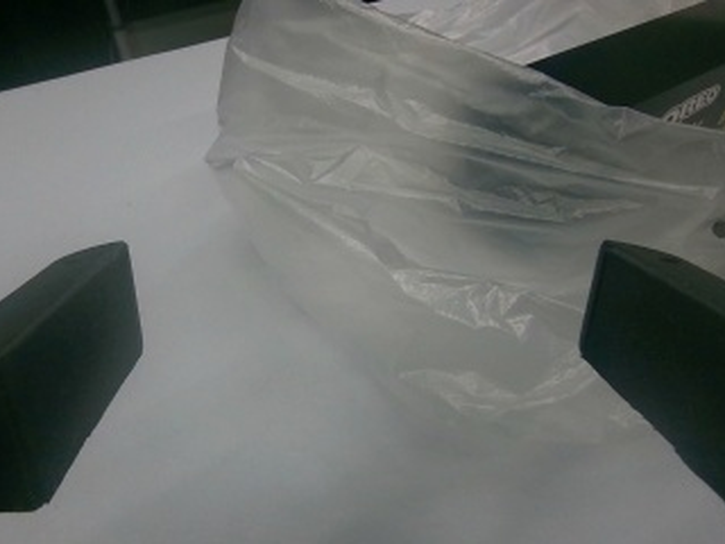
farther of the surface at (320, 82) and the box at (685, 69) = the box at (685, 69)
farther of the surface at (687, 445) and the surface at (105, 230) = the surface at (105, 230)
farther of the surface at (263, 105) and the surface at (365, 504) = the surface at (263, 105)
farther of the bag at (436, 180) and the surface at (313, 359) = the surface at (313, 359)
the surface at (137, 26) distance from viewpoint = 157.3 cm
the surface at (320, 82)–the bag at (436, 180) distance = 4.7 cm
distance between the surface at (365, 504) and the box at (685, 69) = 20.2 cm
